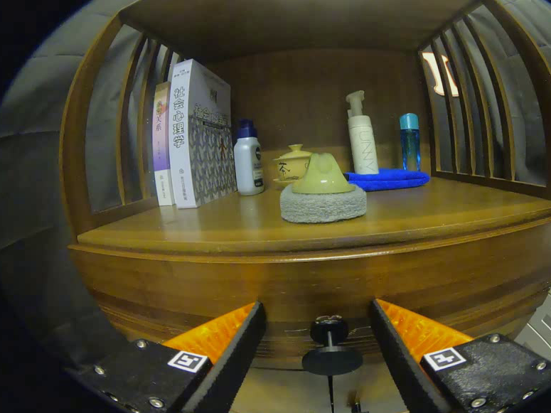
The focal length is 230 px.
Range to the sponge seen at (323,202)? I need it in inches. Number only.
7.1
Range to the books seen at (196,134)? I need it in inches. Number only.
11.8
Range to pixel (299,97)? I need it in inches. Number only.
17.2
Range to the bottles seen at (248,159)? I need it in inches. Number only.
13.6
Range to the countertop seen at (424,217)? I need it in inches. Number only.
6.1
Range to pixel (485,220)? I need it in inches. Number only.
4.8
